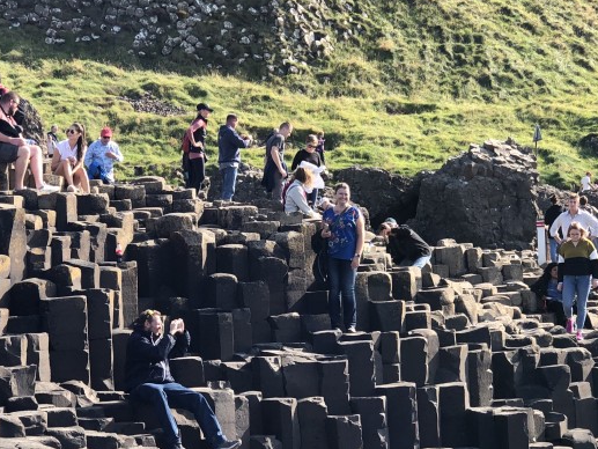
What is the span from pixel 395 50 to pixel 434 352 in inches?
1350

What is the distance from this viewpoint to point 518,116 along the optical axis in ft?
169

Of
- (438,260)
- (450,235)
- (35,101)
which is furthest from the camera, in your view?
(35,101)

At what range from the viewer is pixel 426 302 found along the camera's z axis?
22541mm

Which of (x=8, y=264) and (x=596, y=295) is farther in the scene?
(x=596, y=295)

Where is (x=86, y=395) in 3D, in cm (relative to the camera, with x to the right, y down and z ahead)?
(-241, 193, 1854)

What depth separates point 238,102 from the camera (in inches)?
1905

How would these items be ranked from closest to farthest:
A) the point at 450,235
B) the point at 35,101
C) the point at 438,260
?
1. the point at 438,260
2. the point at 450,235
3. the point at 35,101

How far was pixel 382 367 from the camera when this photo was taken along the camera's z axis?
68.4 ft

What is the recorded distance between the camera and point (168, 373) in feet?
60.5

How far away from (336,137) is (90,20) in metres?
10.8

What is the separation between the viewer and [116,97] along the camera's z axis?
47235mm

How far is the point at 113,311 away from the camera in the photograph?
66.1 feet

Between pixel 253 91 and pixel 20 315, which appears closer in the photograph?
pixel 20 315

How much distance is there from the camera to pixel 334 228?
20955 mm

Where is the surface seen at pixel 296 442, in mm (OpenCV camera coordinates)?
(-26, 2574, 19324)

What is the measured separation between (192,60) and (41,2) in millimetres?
5382

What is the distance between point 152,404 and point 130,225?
177 inches

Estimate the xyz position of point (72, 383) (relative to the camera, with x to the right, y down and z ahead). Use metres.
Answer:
(-2.60, 1.83, 18.78)

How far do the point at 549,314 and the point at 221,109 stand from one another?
22340mm

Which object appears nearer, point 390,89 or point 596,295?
point 596,295

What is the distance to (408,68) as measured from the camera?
54285mm

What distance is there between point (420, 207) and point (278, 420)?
19.2 meters
